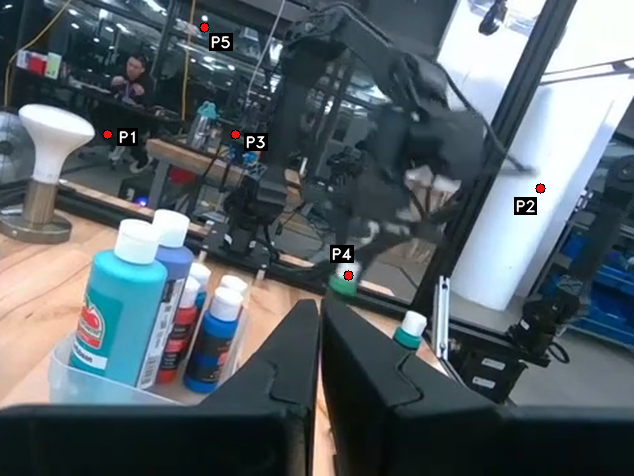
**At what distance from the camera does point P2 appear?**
about 3.58m

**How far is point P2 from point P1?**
about 3.62m

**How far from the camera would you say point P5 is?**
about 3.59m

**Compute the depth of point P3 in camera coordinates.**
about 2.36m

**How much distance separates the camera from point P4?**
about 0.55m

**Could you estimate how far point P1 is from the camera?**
about 3.52m

